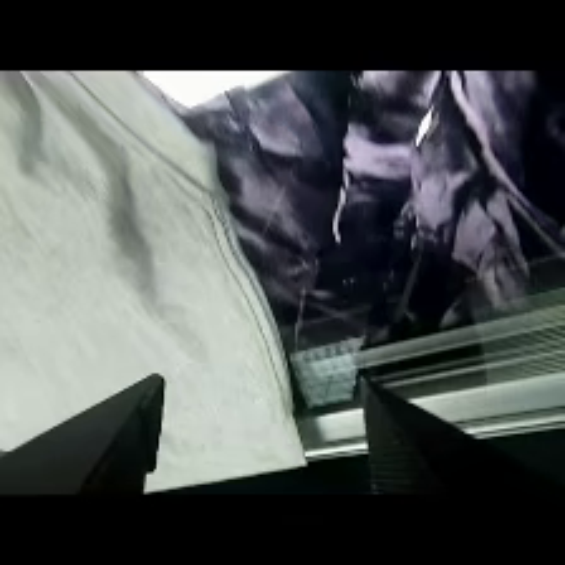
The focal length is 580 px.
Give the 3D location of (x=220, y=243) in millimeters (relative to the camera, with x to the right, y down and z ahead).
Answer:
(-14, -39, 318)

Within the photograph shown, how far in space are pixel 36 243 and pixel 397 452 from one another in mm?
271

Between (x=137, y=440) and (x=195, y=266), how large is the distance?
180 millimetres

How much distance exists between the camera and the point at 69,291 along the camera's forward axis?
0.372 m

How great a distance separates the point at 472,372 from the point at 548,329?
0.049m

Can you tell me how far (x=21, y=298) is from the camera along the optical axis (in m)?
0.387

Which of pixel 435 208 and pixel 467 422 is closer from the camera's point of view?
pixel 435 208

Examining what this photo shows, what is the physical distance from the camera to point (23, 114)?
0.297 meters

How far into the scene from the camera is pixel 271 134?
0.269 m

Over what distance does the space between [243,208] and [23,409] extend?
280 mm

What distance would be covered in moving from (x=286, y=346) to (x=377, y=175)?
0.127 metres

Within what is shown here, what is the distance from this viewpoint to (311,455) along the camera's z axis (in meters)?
0.410

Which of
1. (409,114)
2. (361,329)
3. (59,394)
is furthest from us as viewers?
(59,394)

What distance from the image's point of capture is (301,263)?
0.312m

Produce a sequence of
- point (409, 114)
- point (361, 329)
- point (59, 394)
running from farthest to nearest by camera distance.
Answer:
point (59, 394) > point (361, 329) > point (409, 114)

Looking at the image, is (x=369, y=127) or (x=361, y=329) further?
(x=361, y=329)

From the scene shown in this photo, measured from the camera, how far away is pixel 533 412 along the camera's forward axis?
0.335m

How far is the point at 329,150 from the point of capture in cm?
26.6

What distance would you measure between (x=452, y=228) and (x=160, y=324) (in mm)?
186

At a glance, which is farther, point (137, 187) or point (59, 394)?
point (59, 394)

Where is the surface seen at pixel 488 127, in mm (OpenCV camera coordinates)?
(100, -77, 241)

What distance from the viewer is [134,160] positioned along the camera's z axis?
29.7cm

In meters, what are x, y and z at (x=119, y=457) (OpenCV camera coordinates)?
(-0.033, 0.038, 0.151)
